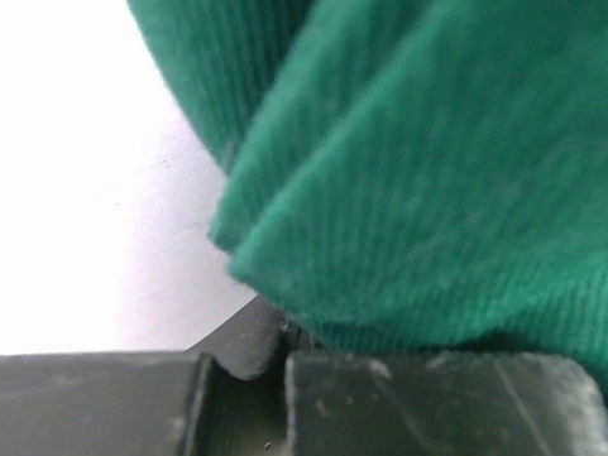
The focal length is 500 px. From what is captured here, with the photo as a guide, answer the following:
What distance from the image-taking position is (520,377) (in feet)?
0.11

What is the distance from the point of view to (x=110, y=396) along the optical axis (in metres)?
0.03

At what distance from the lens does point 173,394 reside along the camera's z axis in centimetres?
3.5

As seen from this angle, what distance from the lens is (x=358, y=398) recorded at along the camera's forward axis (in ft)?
0.11

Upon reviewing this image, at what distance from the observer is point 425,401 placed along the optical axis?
0.03 meters

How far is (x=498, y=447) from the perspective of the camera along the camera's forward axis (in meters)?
0.03

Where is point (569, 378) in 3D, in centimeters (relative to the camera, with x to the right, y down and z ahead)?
(1.8, 1.0, 3.2)

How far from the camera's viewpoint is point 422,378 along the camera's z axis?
0.108 feet

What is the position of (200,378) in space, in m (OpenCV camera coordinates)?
(-0.008, 0.011, 0.038)

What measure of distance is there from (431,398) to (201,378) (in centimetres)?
1.7

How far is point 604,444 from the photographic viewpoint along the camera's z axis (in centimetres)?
3.0

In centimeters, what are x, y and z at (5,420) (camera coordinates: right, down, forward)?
(-1.9, 1.2, 3.3)

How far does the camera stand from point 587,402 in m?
0.03
